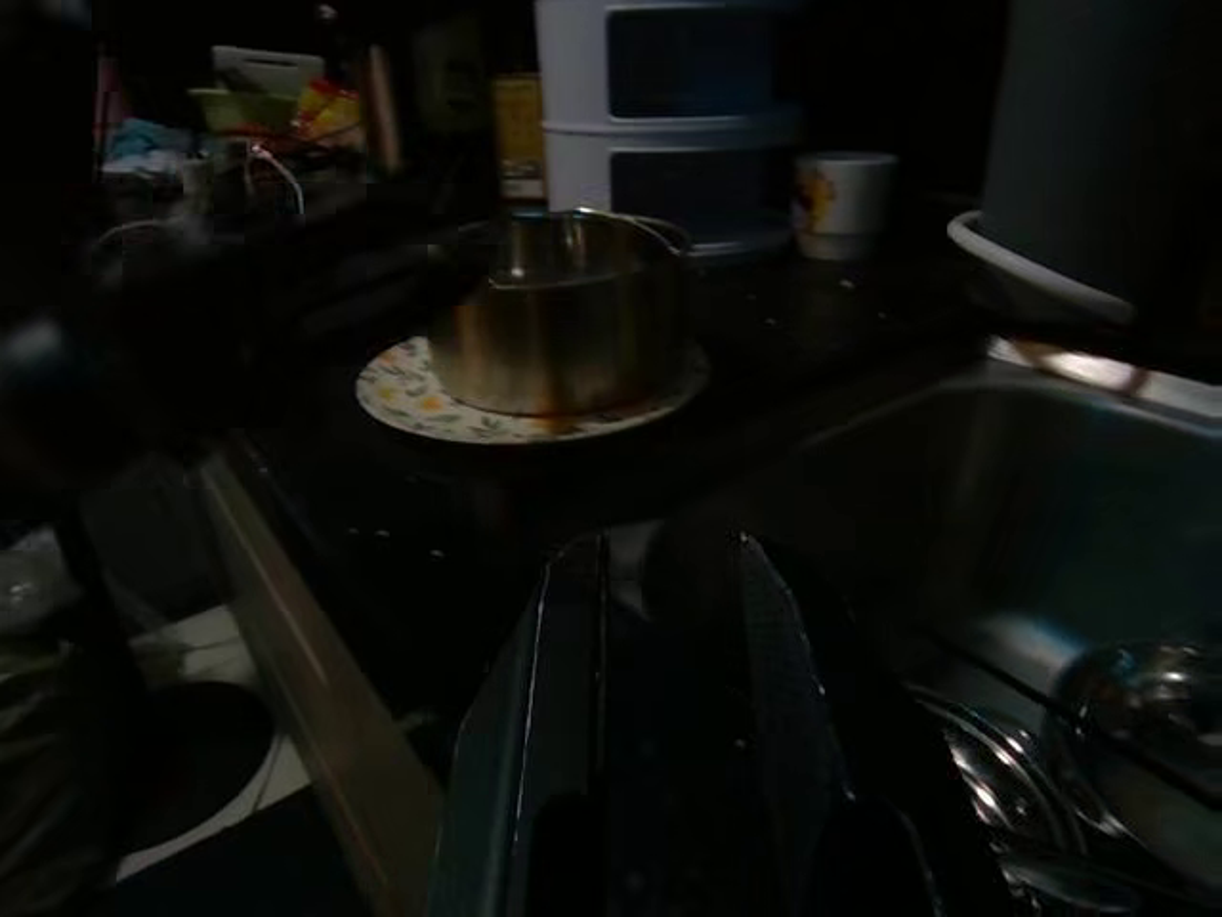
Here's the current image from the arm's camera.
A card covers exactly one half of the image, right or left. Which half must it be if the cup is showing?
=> left
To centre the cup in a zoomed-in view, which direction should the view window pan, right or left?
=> right
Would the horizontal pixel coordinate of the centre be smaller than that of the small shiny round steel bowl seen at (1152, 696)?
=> yes
